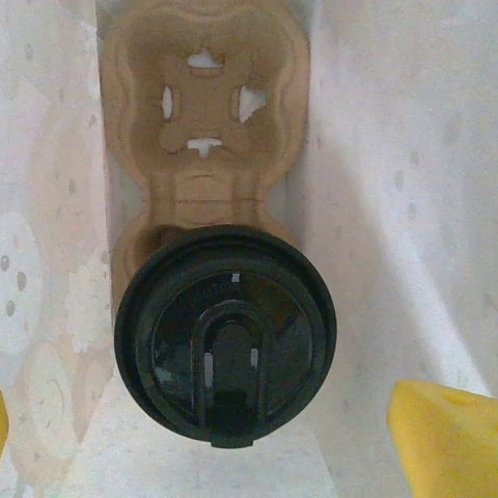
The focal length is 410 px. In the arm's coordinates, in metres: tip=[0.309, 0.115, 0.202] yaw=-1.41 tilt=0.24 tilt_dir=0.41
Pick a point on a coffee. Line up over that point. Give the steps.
Coffee: pixel (225, 332)
Spot straight below the gripper: (205, 317)
Error right in the image ~ 0.007 m
Error up in the image ~ -0.005 m
Image right, in the arm's axes = (cos(yaw), sin(yaw)) = (cos(-1.41), sin(-1.41)) = (0.160, -0.987)
Image up, in the arm's axes = (-sin(yaw), cos(yaw)) = (0.987, 0.160)
Move = error right * image right + error up * image up = 0.007 * (0.160, -0.987) + (-0.005) * (0.987, 0.160) = (-0.004, -0.008) m
Goal = tip + move = (0.309, 0.115) + (-0.004, -0.008) = (0.305, 0.107) m
Distance to move = sqrt((-0.004)**2 + (-0.008)**2) = 0.009 m
Lined up already (within 0.02 m)? 0.009 < 0.02, so yes
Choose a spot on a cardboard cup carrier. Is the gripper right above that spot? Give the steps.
Cardboard cup carrier: pixel (202, 73)
Spot straight below the gripper: (205, 317)
Error right in the image ~ -0.005 m
Error up in the image ~ 0.109 m
Image right, in the arm's axes = (cos(yaw), sin(yaw)) = (cos(-1.41), sin(-1.41)) = (0.160, -0.987)
Image up, in the arm's axes = (-sin(yaw), cos(yaw)) = (0.987, 0.160)
Move = error right * image right + error up * image up = -0.005 * (0.160, -0.987) + 0.109 * (0.987, 0.160) = (0.107, 0.022) m
Goal = tip + move = (0.309, 0.115) + (0.107, 0.022) = (0.416, 0.137) m
Distance to move = sqrt(0.107**2 + 0.022**2) = 0.109 m
Lined up (within 0.02 m)? 0.109 >= 0.02, so no
